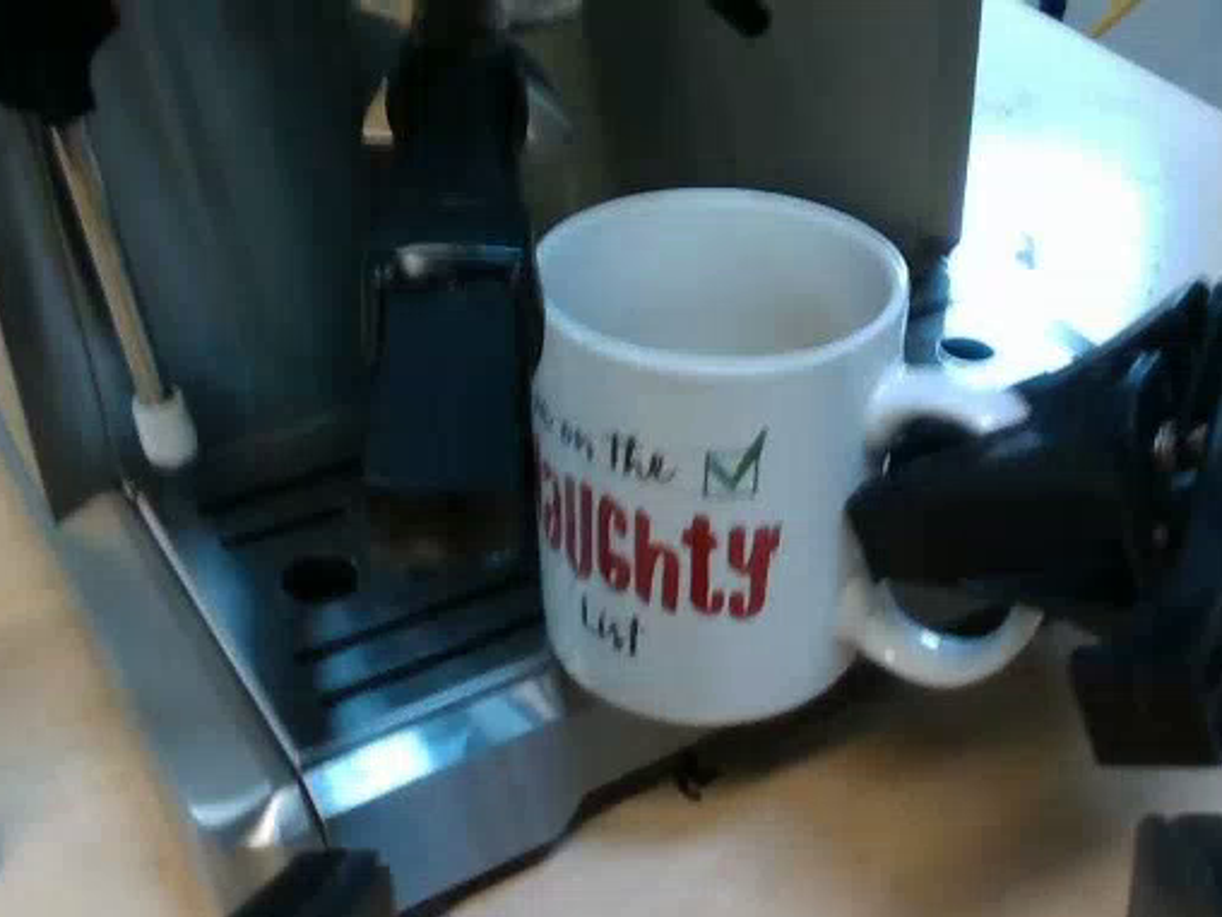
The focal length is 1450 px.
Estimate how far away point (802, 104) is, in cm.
44.3
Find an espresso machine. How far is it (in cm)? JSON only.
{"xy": [260, 227], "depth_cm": 35.4}
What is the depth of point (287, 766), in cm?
32.4
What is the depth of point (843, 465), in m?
0.299
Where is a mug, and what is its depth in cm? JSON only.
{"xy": [727, 383], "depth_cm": 27.5}
